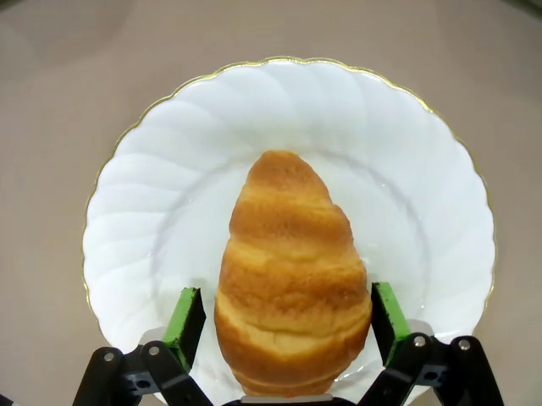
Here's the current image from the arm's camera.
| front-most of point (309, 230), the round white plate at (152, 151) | point (309, 230) |
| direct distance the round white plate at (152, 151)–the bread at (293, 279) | 8 centimetres |
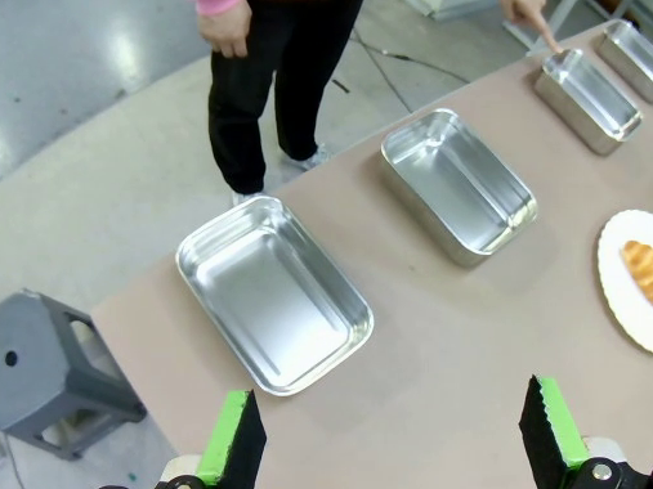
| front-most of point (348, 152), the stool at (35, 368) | point (348, 152) |
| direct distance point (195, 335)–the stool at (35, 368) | 63 centimetres |
